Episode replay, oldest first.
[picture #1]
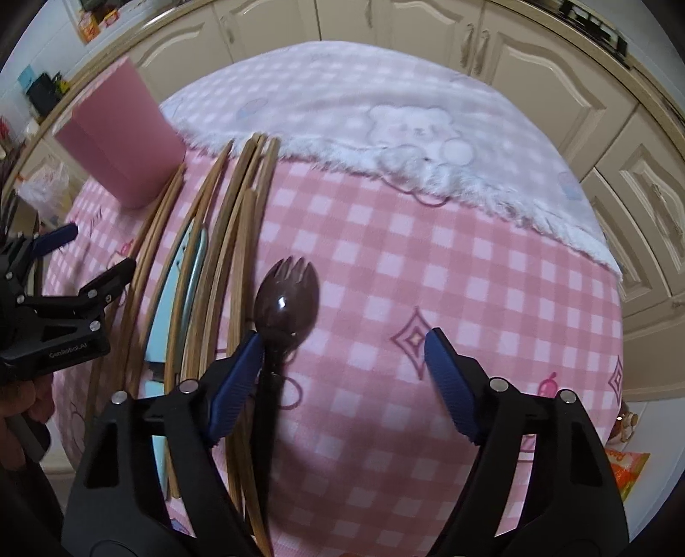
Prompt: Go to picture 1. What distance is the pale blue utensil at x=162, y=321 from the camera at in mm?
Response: approx. 130 millimeters

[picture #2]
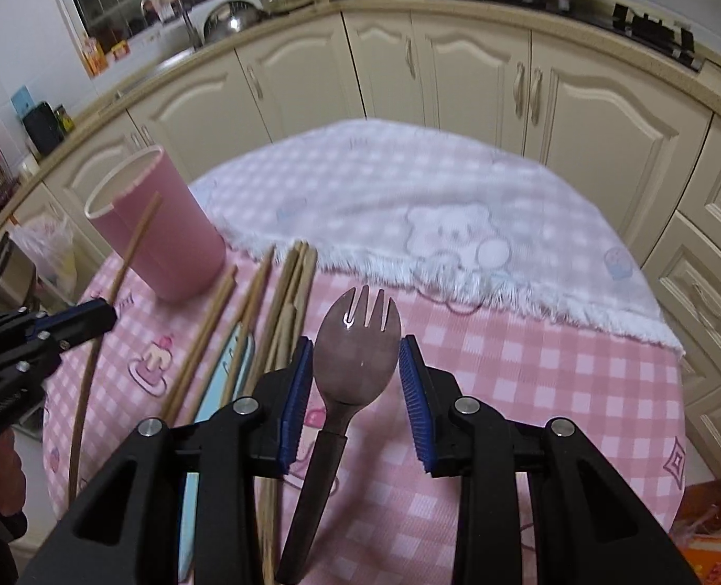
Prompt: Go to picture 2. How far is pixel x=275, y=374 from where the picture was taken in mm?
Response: approx. 100 millimeters

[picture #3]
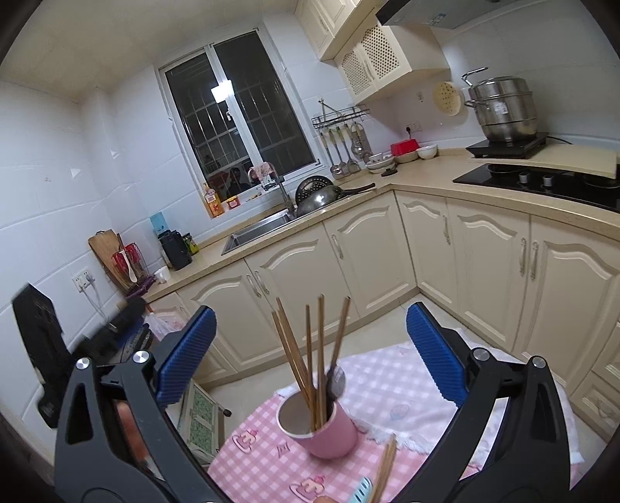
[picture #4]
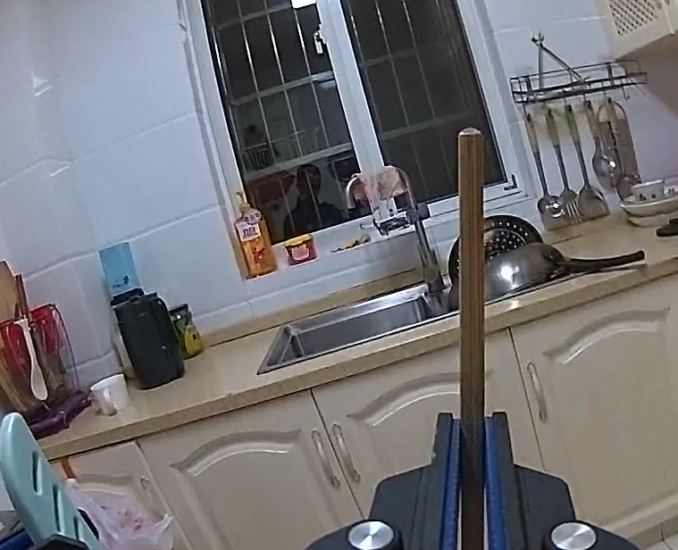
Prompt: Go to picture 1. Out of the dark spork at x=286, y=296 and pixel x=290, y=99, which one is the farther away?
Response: pixel x=290, y=99

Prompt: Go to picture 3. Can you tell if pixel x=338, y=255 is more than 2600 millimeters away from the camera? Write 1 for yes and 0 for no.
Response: 0

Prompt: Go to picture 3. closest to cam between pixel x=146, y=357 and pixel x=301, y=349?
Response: pixel x=146, y=357

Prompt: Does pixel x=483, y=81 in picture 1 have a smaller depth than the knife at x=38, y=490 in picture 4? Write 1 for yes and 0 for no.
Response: 0

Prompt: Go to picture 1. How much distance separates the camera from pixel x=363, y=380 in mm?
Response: approx. 116 millimeters

